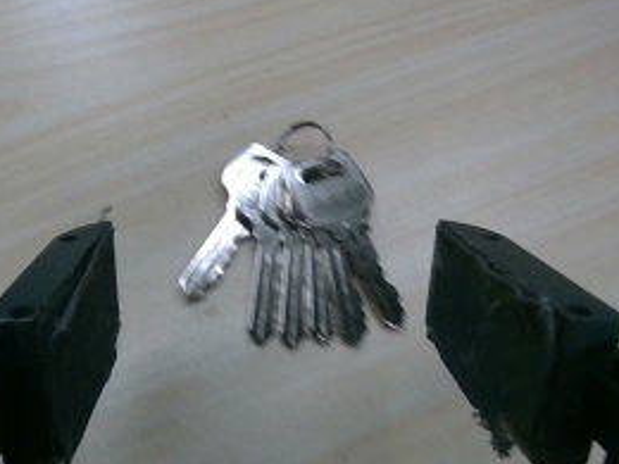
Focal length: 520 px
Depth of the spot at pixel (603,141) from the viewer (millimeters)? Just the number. 182
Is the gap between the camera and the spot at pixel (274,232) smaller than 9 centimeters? Nope
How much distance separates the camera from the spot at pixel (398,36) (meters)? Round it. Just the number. 0.20
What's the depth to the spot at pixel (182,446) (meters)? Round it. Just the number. 0.12
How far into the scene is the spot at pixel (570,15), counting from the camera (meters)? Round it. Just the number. 0.21
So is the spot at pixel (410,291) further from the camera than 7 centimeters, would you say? Yep
